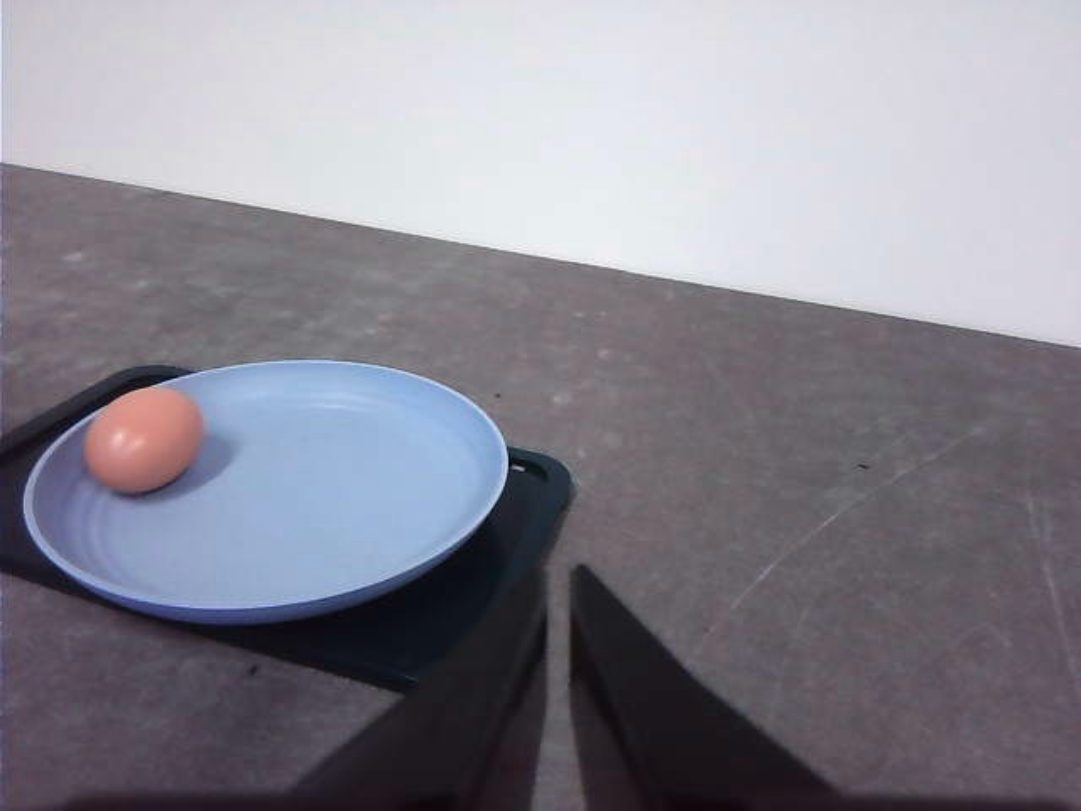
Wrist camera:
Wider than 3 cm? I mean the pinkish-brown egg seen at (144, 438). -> yes
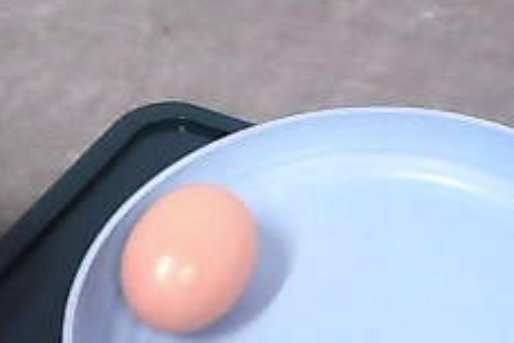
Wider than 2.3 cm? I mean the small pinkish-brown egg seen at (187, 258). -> yes
